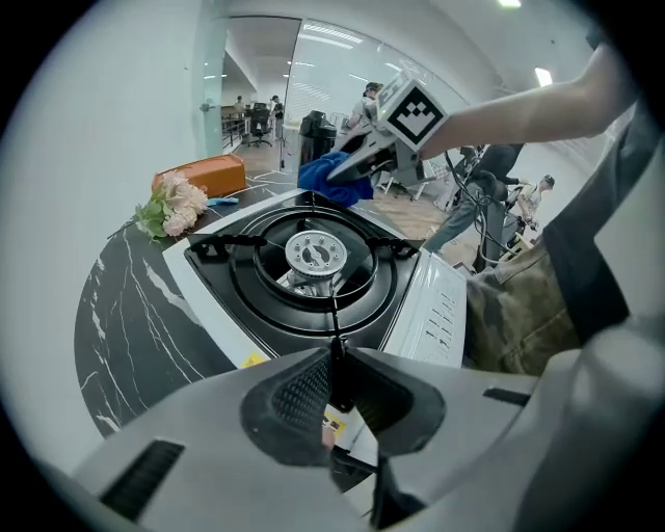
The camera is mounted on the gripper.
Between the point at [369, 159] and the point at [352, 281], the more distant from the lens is the point at [369, 159].
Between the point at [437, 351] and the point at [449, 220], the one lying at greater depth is the point at [449, 220].
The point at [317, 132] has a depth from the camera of 0.282 m.
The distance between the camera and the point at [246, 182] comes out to 0.420 m.
